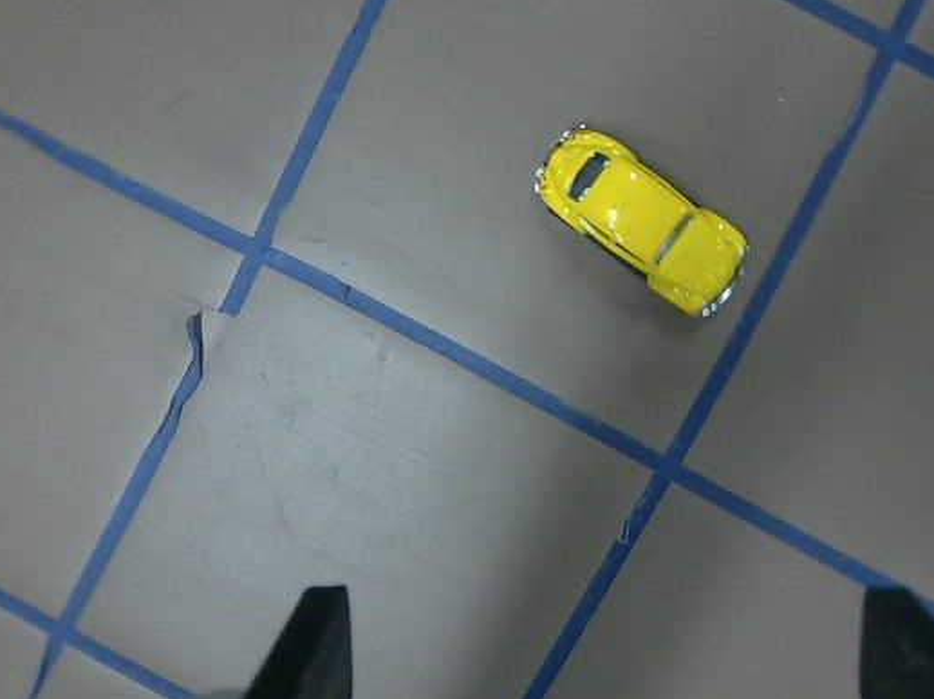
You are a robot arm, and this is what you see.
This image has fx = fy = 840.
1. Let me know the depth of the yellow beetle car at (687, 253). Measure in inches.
15.8 inches.
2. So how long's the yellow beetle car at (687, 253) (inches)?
Best guess, 4.5 inches.
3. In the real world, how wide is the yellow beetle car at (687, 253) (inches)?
1.7 inches or so.
